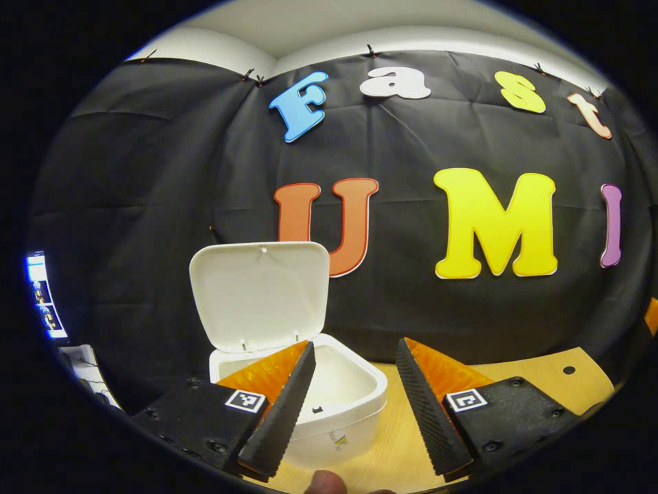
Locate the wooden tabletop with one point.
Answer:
(404, 440)

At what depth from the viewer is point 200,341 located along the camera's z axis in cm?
64.0

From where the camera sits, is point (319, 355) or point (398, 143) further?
point (398, 143)

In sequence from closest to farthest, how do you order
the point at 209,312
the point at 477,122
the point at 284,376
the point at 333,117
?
the point at 284,376 → the point at 209,312 → the point at 477,122 → the point at 333,117

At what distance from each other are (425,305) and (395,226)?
0.756 ft

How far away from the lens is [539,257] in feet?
1.11

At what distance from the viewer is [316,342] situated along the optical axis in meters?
0.32

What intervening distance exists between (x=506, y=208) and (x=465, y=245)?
0.15 metres

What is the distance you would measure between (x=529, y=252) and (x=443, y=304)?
262mm

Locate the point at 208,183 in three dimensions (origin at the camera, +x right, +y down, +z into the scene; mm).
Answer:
(-441, -257, 678)

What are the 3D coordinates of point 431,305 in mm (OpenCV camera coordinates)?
(242, 160, 466)

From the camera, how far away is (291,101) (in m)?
0.65

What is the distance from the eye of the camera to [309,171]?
0.61 m

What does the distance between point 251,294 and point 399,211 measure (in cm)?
39.4

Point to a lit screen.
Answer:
(42, 295)

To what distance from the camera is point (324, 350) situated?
0.32m

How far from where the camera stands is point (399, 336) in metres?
0.50

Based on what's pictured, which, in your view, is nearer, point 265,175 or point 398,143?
point 398,143

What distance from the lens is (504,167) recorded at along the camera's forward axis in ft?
1.24
